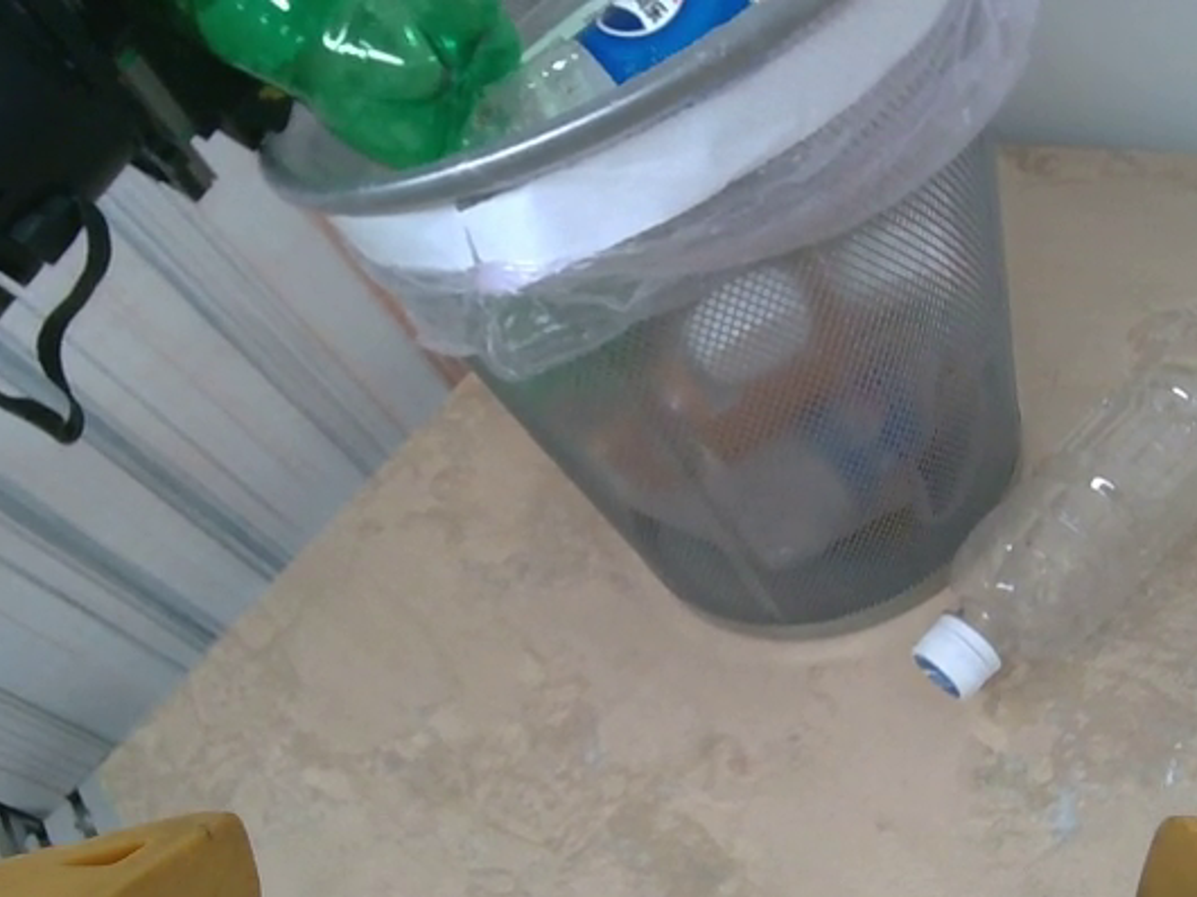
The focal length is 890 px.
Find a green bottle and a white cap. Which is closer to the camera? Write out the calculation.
Green bottle: pixel (357, 57), depth ≈ 23.8 cm
White cap: pixel (958, 656), depth ≈ 35.4 cm
Compare the depths: 23.8 < 35.4
Answer: green bottle
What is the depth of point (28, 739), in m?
0.643
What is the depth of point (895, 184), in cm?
25.6
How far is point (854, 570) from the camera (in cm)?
38.8
